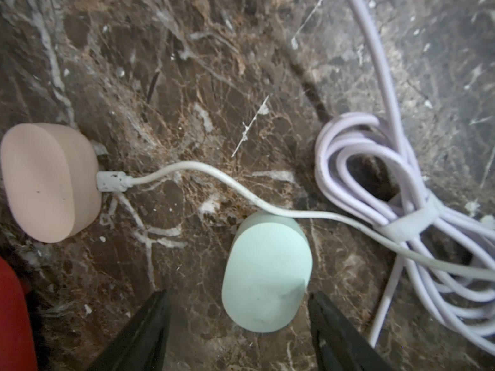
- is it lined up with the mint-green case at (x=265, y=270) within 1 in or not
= yes
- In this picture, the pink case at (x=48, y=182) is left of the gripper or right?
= left
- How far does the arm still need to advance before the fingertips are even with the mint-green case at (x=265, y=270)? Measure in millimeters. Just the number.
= 11
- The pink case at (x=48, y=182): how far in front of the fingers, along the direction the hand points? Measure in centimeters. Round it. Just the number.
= 3
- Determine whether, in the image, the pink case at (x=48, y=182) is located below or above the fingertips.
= above
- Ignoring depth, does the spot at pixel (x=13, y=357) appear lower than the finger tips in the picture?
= yes
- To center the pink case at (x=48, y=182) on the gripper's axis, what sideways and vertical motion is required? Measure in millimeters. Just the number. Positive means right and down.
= -95, -40
